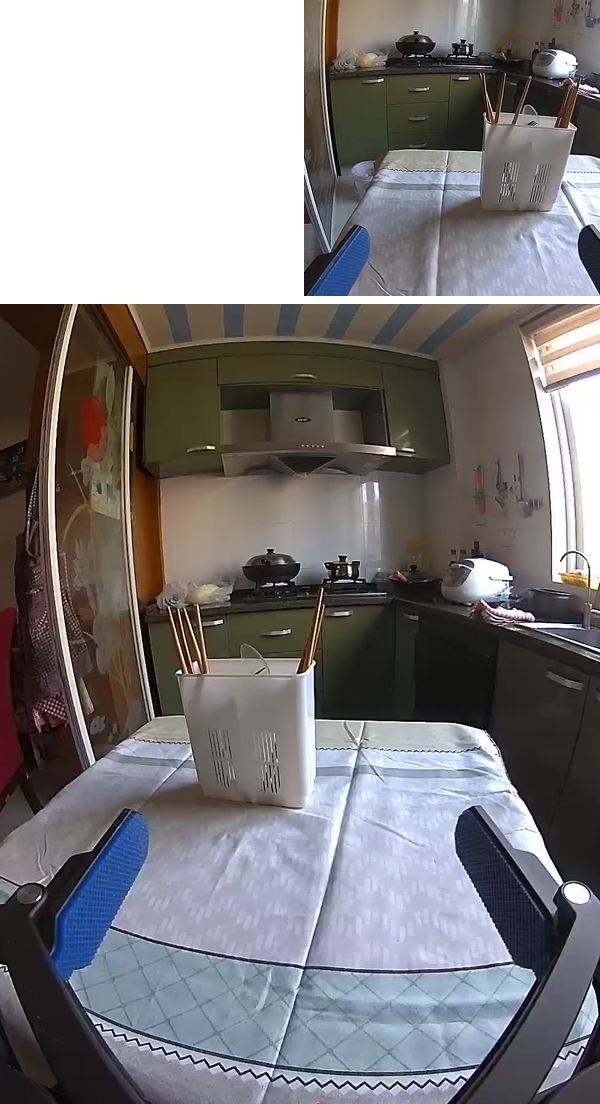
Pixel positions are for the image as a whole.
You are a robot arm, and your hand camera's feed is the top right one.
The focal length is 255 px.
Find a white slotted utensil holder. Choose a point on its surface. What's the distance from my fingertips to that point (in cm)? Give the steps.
Where the fingertips would meet: at (473, 224), depth: about 13.1 cm
White slotted utensil holder: at (523, 163), depth: about 38.8 cm
Forward = object depth - fingertip depth = 38.8 - 13.1 = 25.7 cm
Right of the fingertips: about 7.7 cm
Down from the fingertips: about -2.5 cm
Distance = sqrt(forward^2 + right^2 + down^2) = sqrt(25.7^2 + 7.7^2 + (-2.5)^2) = 26.9 cm
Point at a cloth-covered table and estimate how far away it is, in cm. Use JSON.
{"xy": [467, 259], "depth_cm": 32.6}
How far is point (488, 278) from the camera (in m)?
0.298
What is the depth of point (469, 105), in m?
1.942
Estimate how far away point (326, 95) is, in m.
1.408
